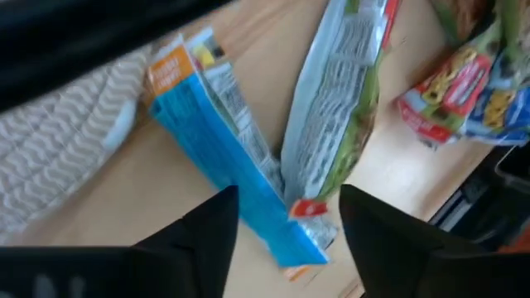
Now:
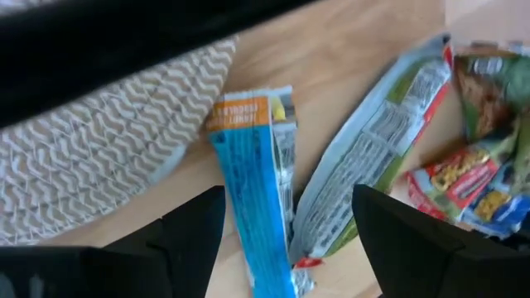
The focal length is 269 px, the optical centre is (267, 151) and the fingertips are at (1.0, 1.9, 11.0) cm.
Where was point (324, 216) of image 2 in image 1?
[309, 153]
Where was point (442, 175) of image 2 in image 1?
[433, 87]
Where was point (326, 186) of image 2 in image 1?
[307, 124]
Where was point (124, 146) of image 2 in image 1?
[67, 113]
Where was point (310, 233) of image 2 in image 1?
[299, 174]
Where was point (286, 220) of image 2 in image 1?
[269, 170]
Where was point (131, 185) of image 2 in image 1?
[86, 155]
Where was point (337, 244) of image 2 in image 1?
[331, 178]
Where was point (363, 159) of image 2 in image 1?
[338, 84]
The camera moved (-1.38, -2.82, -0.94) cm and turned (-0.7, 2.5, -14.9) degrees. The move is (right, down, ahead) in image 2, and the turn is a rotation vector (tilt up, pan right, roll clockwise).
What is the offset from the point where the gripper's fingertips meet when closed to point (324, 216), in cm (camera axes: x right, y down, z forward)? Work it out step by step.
Same point in image 1: (309, 153)
Lens distortion: small
With the camera's turn undone = (309, 153) rotated by (0.7, -2.5, 14.9) degrees = (296, 159)
Shift in y = 159 - 216 = -57 px
Pixels from centre = 159 - 151 = 8 px
Depth = (focal length × move down - pixels from centre × move ahead) / shift = (269 × (-2.82) - 8 × (-0.94)) / (-57) = (-758.58 - (-7.52)) / (-57) = -751.06 / (-57) = 13.2 cm
Right of the camera = (x - centre x) × depth / focal length = (324 - 267) × 13.2 / 269 = 2.8 cm
Down from the camera = (y - centre y) × depth / focal length = (216 - 151) × 13.2 / 269 = 3.2 cm
Offset = (right, down, depth) - fingertips = (2.8, 3.2, 13.2) - (1.0, 1.9, 11.0) = (1.8, 1.3, 2.2) cm
Between the fingers? no
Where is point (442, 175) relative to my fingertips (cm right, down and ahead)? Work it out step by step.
Same point in image 1: (433, 87)
Lens distortion: small
With the camera's turn undone = (433, 87) rotated by (0.7, -2.5, 14.9) degrees = (429, 128)
Shift in y = 128 - 175 = -47 px
Pixels from centre = 128 - 151 = -23 px
Depth = (focal length × move down - pixels from centre × move ahead) / shift = (269 × (-2.82) - (-23) × (-0.94)) / (-47) = (-758.58 - 21.62) / (-47) = -780.2 / (-47) = 16.6 cm
Right of the camera ≈ 11.0 cm
Down from the camera ≈ 1.5 cm
Offset = (right, down, depth) - fingertips = (11.0, 1.5, 16.6) - (1.0, 1.9, 11.0) = (10.0, -0.4, 5.6) cm
Between the fingers? no
